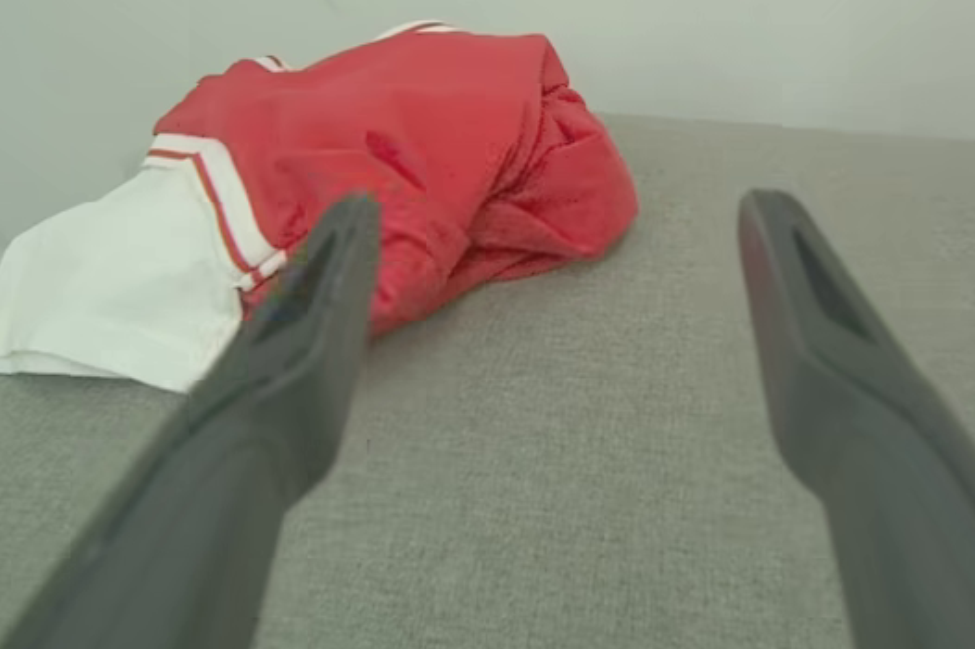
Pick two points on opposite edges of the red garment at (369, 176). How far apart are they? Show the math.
Actual size ≈ 15.3 cm
Endpoints: (220, 229), (582, 102)
Size in the image = sqrt((582 - 220)^2 + (229 - 102)^2) = 384 px
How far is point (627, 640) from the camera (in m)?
0.229
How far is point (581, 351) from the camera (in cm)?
31.6
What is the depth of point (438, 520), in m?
0.260
